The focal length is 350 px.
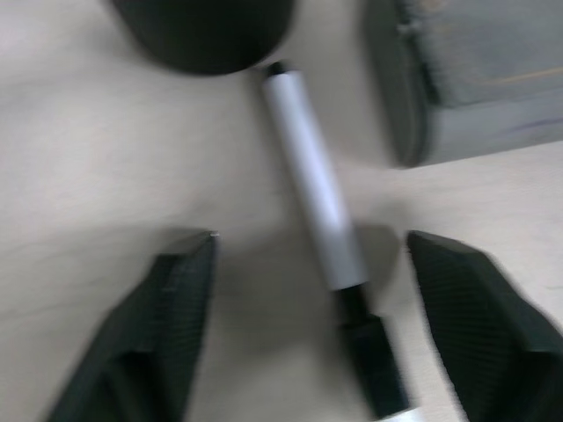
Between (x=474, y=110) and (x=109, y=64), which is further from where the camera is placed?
(x=109, y=64)

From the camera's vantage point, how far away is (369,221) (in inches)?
4.35

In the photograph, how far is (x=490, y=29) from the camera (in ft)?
0.311

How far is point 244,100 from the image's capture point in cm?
11.7

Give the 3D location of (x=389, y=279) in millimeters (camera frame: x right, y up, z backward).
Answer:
(33, -20, -107)

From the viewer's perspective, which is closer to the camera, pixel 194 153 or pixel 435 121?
pixel 435 121

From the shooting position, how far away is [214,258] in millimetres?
101

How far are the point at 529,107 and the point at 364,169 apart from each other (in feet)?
0.154

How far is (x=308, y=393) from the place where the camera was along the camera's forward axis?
0.100 meters

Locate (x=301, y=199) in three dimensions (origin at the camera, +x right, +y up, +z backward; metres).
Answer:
(0.006, 0.004, -0.104)

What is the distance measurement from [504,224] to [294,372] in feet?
0.270

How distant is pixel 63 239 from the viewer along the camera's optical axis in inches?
4.17

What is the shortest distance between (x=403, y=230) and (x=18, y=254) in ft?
0.389

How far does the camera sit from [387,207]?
11.2 centimetres

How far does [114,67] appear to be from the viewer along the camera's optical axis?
0.118 m

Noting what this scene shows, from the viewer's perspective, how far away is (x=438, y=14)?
0.094 metres

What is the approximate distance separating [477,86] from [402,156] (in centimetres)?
2.7

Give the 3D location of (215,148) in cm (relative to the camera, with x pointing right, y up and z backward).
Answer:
(-2.2, 2.1, -11.4)

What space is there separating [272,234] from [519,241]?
8.1 cm

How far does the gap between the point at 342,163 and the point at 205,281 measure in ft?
0.187
